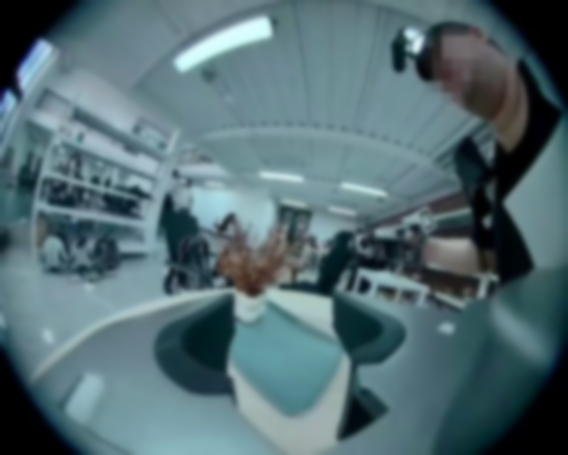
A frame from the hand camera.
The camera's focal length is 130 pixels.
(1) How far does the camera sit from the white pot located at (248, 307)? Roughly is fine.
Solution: 0.3 metres from the camera.
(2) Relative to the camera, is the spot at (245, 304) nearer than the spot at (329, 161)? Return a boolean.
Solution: True
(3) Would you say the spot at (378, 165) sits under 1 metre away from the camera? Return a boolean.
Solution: False
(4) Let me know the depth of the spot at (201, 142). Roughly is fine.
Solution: Close to 2.8 metres.
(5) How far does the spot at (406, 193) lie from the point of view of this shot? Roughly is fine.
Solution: Close to 3.0 metres.
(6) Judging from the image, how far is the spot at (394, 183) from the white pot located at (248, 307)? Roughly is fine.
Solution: I'd say 4.1 metres.
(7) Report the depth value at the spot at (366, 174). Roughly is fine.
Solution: That's 2.9 metres.
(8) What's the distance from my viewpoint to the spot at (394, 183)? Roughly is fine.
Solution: Maybe 2.8 metres.
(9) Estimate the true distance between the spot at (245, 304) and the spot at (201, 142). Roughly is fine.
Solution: Just about 3.9 metres.
